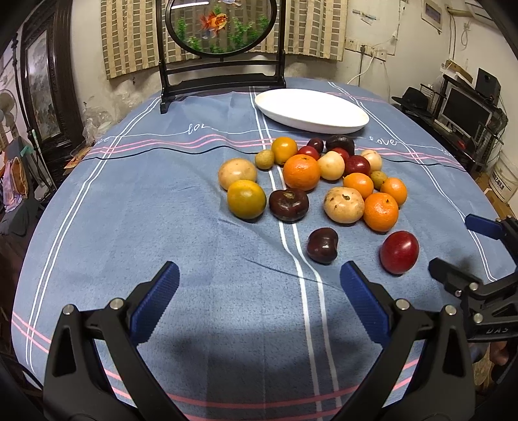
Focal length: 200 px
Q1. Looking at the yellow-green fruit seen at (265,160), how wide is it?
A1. 2.6 centimeters

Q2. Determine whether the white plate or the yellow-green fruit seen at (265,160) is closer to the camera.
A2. the yellow-green fruit

